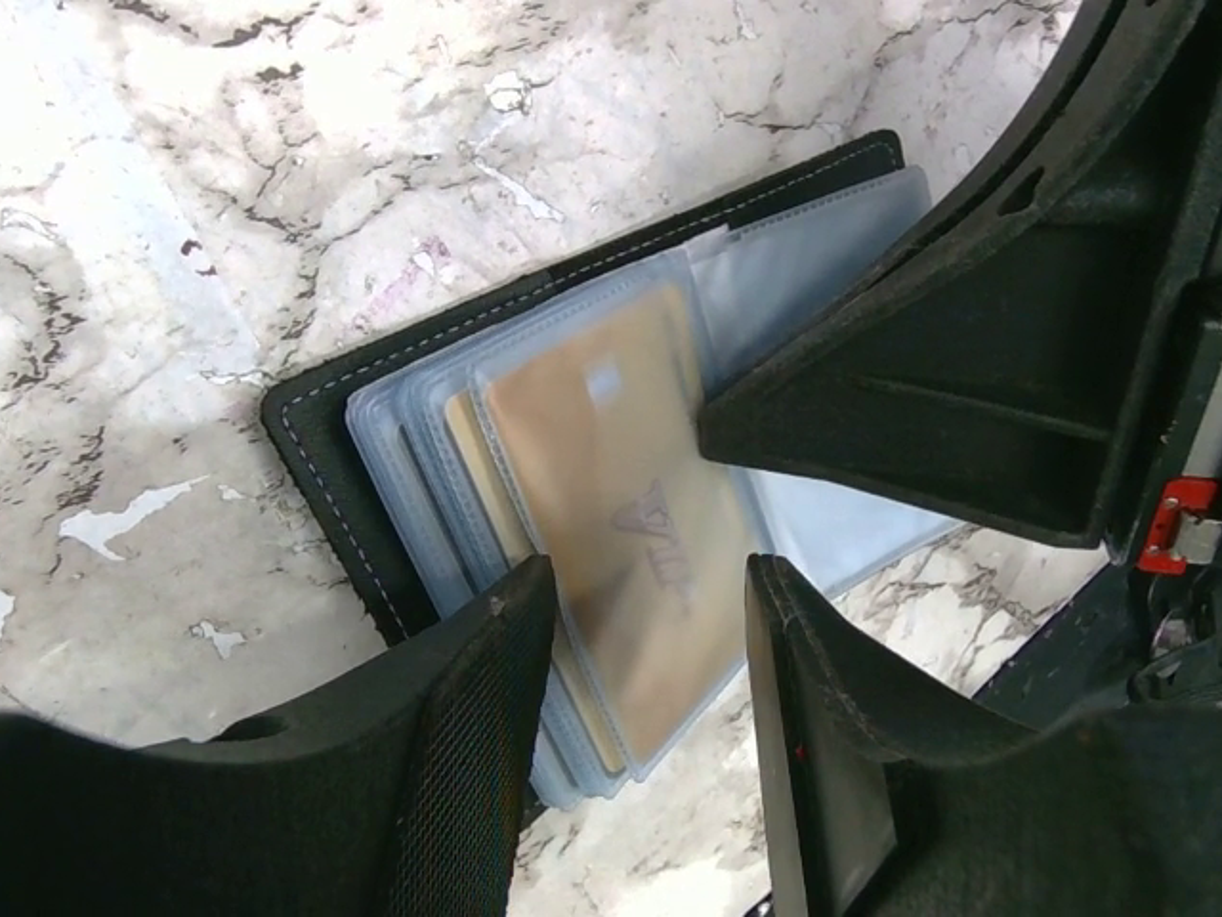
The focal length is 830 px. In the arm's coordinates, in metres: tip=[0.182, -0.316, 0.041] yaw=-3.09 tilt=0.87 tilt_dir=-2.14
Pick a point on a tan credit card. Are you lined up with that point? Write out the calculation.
Tan credit card: pixel (608, 478)
Spot straight below the gripper: (602, 549)
Offset right in the image: about 0.003 m
Offset up in the image: about 0.014 m
Image right, in the arm's axes = (cos(yaw), sin(yaw)) = (cos(-3.09), sin(-3.09)) = (-0.999, -0.052)
Image up, in the arm's axes = (-sin(yaw), cos(yaw)) = (0.052, -0.999)
Move = offset right * image right + offset up * image up = 0.003 * (-0.999, -0.052) + 0.014 * (0.052, -0.999) = (-0.002, -0.014) m
Target = tip + move = (0.182, -0.316) + (-0.002, -0.014) = (0.180, -0.330) m
Distance to move = sqrt((-0.002)^2 + (-0.014)^2) = 0.014 m
Lined up (within 0.02 m)? 0.014 < 0.02, so yes
